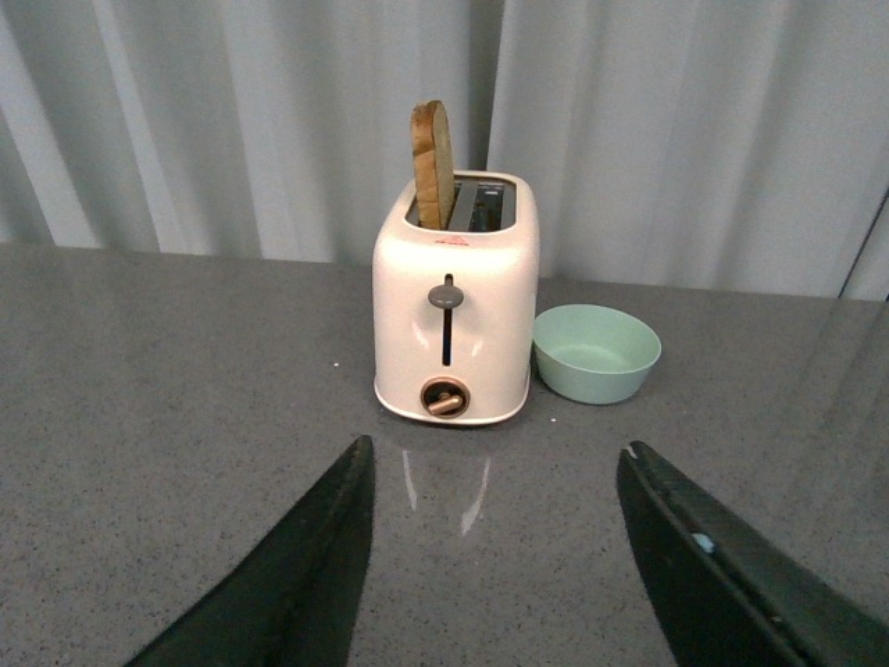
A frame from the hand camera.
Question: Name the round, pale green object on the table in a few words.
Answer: A bowl

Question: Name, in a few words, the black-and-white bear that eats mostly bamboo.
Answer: The giant panda

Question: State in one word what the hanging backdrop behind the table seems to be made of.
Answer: Fabric

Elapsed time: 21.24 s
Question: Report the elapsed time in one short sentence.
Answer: The elapsed time is 21.24 s.

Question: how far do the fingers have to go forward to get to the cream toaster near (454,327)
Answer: 27.5 centimetres along the approach axis.

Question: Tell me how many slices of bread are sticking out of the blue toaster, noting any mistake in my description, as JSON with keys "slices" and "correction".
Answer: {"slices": 1, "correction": "The toaster is cream, not blue."}

